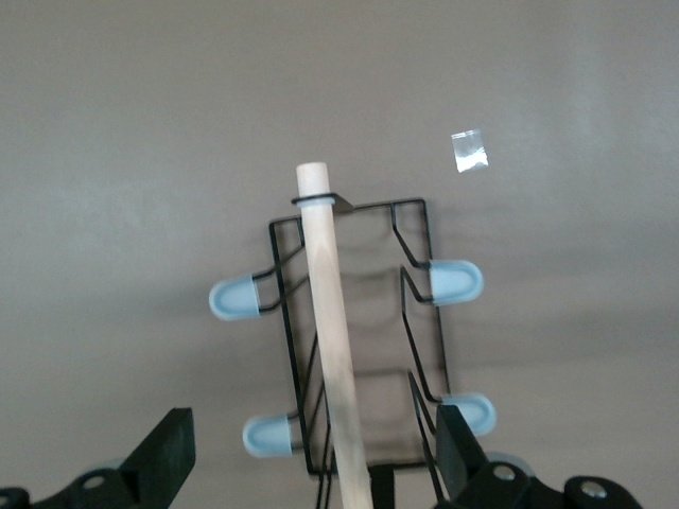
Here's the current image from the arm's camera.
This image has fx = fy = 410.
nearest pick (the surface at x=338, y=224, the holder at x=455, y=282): the holder at x=455, y=282
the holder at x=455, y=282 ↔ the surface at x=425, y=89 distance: 199 mm
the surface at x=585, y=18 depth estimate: 315 mm
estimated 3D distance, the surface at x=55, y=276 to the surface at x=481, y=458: 401 mm
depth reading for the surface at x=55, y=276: 374 mm
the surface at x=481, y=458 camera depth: 114 mm
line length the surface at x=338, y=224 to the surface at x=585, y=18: 248 mm
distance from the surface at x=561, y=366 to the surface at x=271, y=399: 250 mm
